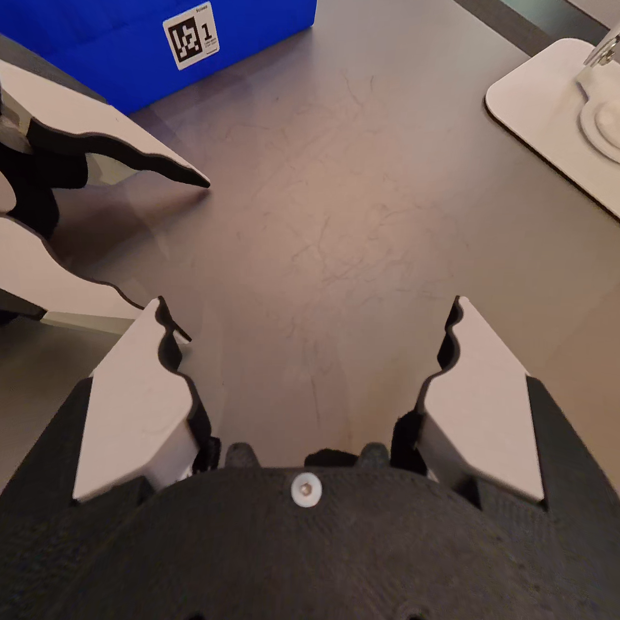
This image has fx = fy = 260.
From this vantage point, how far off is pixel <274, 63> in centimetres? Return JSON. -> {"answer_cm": 24.3}
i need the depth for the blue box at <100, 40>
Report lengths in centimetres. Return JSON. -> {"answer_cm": 16.6}
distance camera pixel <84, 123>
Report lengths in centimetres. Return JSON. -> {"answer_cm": 12.9}
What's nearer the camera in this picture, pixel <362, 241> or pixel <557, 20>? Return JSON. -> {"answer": "pixel <362, 241>"}
